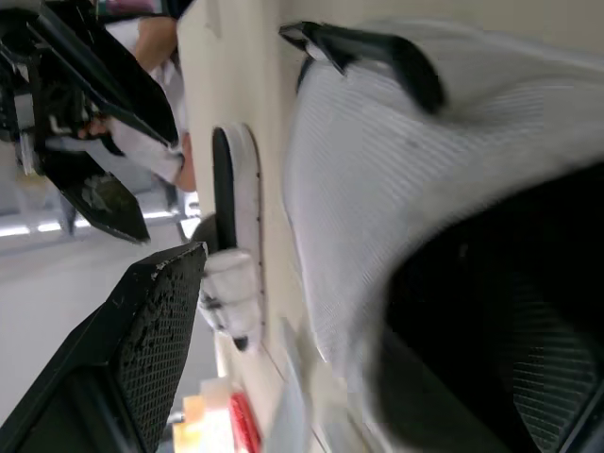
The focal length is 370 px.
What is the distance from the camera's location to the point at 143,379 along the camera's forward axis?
0.064m

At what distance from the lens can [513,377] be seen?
0.078 meters

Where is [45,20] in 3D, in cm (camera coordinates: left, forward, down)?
(9.9, 14.1, -7.9)

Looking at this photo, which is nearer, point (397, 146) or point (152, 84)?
point (397, 146)

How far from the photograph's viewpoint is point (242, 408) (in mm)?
567

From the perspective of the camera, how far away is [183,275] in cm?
8.4

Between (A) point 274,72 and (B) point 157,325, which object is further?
(A) point 274,72

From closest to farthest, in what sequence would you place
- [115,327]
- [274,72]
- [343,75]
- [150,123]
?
1. [115,327]
2. [343,75]
3. [150,123]
4. [274,72]

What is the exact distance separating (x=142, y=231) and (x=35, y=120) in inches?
2.97

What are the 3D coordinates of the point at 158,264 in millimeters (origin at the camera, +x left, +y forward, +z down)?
(29, 74, 8)

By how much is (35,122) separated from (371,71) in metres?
0.176

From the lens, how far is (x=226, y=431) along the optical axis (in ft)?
2.084

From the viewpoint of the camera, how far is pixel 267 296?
1.224ft

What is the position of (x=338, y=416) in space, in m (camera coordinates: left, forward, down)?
(-0.025, 0.263, 0.137)

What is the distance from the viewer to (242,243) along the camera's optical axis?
0.354 m

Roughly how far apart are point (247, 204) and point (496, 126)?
0.290 meters

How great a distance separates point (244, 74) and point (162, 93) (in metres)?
0.191

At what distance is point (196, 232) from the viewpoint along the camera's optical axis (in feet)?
1.299

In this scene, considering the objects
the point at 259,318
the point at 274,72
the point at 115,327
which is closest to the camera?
the point at 115,327

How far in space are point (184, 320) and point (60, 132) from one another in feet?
0.530

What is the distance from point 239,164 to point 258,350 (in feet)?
0.710

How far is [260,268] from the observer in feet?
1.214

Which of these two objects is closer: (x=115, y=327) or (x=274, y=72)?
(x=115, y=327)
